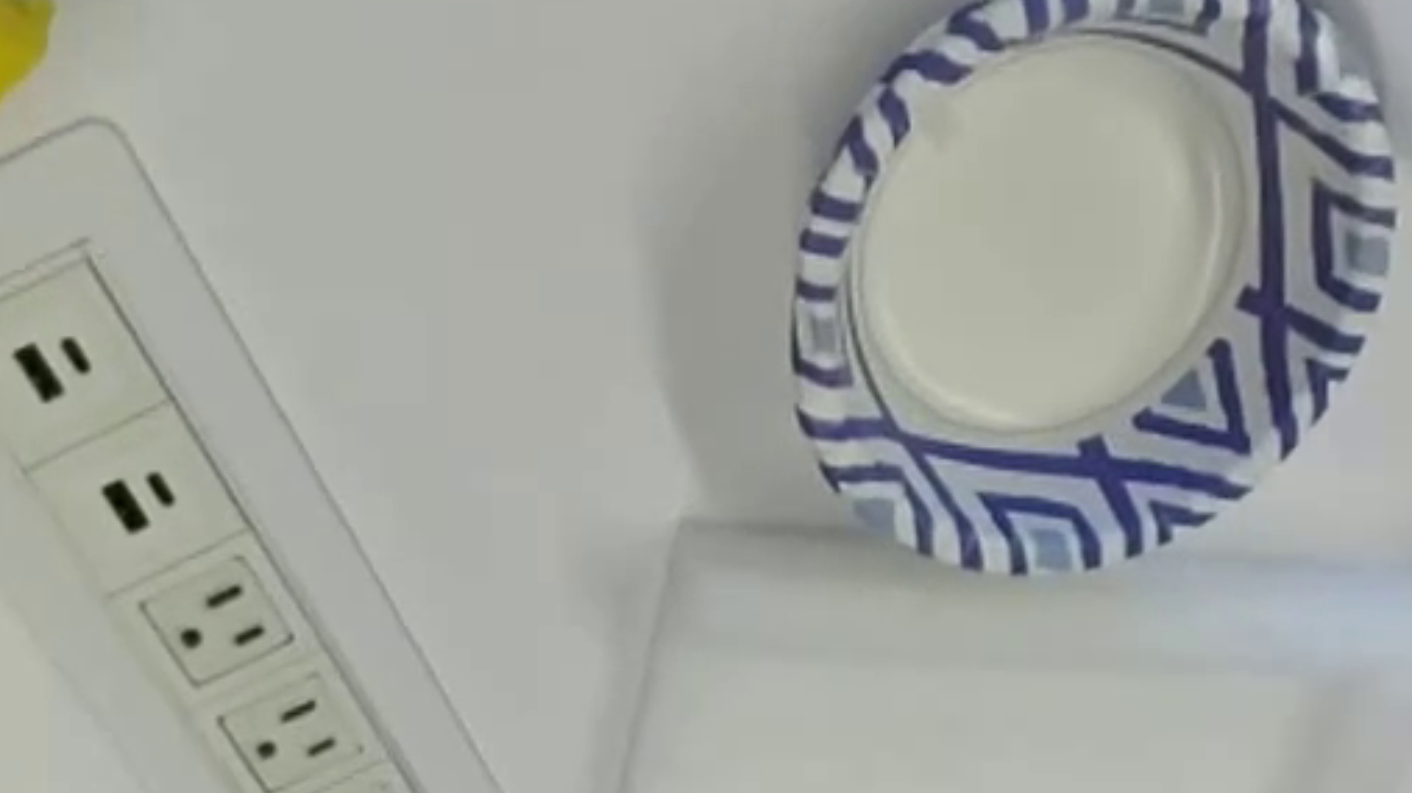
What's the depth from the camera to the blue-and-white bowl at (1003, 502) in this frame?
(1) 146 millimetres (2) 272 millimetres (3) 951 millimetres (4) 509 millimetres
4
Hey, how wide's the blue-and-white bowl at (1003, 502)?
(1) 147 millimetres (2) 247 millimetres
1
